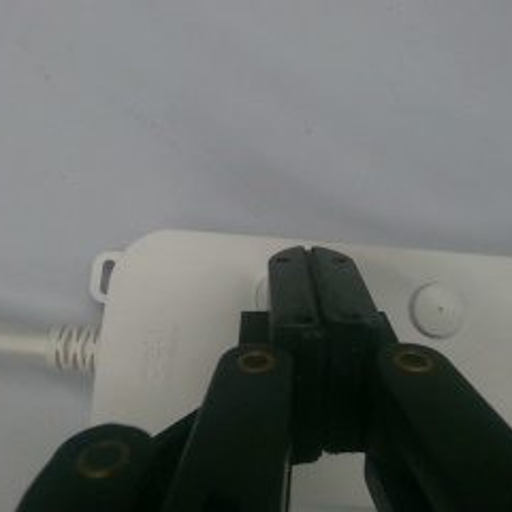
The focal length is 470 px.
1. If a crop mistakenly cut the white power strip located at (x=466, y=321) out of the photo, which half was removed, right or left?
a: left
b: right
b: right
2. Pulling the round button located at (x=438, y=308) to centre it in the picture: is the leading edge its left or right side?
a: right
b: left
b: left
